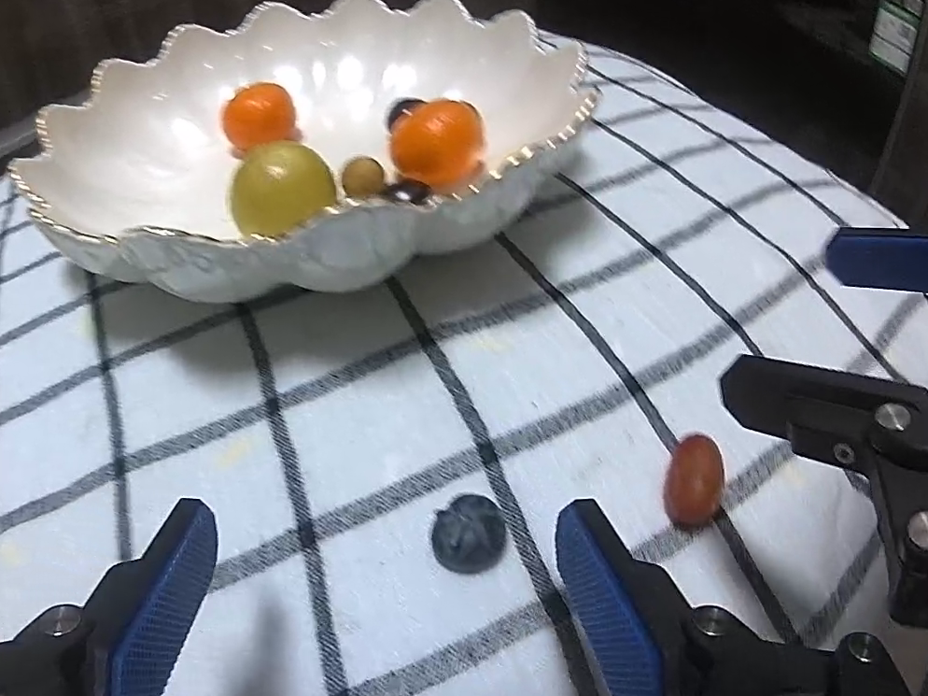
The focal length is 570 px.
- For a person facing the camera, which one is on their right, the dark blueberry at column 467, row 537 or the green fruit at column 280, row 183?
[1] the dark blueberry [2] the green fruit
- [2] the green fruit
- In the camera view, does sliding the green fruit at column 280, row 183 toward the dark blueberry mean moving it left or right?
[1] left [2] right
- [2] right
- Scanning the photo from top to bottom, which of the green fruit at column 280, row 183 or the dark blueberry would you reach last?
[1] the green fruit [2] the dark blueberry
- [2] the dark blueberry
